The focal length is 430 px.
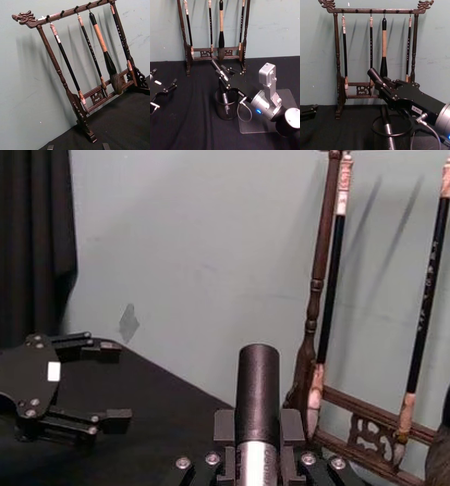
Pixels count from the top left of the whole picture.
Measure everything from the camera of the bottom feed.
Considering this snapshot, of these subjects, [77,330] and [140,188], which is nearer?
[140,188]

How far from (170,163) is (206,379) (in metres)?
0.34

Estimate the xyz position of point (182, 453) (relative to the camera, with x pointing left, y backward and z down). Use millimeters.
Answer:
(46, -480, 148)

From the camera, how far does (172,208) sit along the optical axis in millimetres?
671

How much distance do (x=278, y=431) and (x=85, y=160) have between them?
867 mm

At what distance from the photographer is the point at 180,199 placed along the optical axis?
0.65 metres

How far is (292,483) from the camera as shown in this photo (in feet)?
0.46

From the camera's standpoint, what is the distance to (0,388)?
1.001 ft

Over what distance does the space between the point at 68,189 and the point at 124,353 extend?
0.40 metres

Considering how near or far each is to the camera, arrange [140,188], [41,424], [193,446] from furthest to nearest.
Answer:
[140,188] > [193,446] > [41,424]

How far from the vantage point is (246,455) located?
0.15 m

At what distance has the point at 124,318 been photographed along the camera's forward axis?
0.82 metres

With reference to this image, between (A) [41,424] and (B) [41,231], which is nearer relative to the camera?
(A) [41,424]

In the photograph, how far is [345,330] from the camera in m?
0.46

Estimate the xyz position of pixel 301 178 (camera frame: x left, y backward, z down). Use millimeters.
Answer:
(-88, -483, -162)

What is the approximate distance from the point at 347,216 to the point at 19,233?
0.71 meters

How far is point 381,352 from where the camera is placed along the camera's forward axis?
430 millimetres
